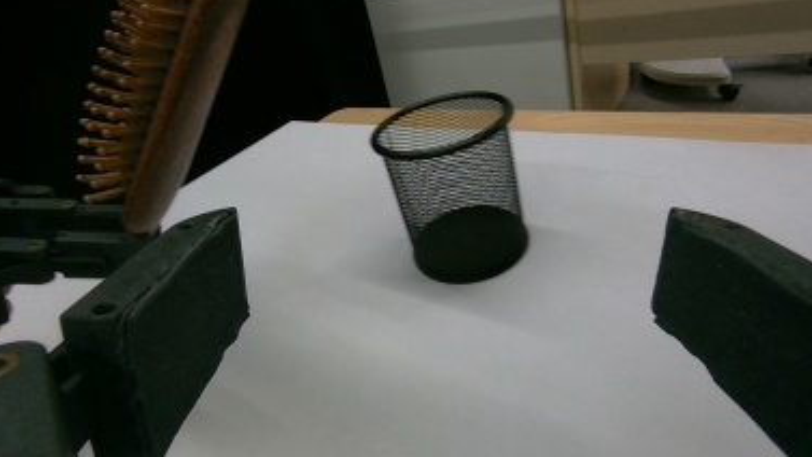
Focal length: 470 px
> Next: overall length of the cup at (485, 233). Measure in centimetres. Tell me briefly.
The overall length of the cup at (485, 233) works out to 12.7 cm.
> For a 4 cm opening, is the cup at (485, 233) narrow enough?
No.
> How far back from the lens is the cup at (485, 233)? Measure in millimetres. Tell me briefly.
The depth of the cup at (485, 233) is 290 mm.
